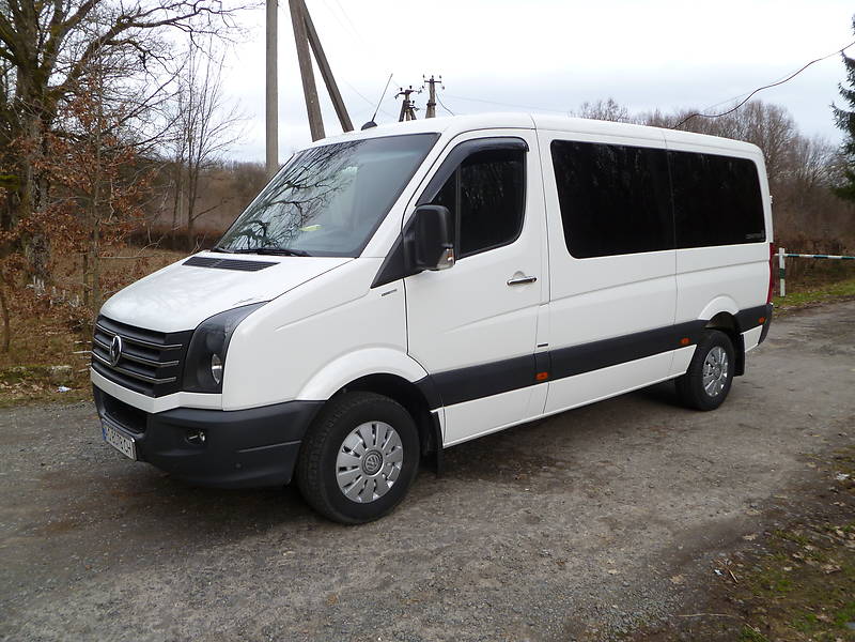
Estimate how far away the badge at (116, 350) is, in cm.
364.5
